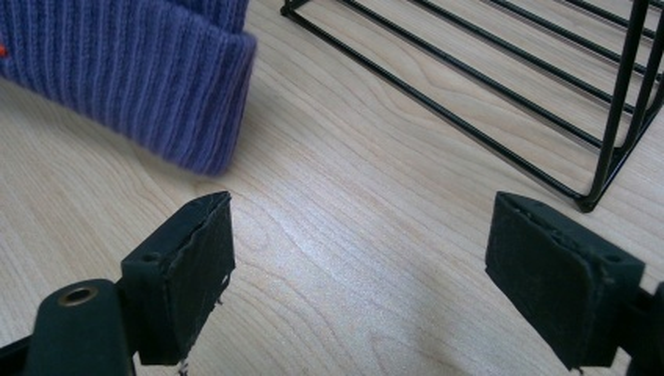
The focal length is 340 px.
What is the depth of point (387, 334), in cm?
12.2
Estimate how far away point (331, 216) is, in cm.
14.4
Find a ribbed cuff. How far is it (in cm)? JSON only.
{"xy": [141, 71], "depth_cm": 13.4}
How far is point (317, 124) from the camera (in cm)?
16.7
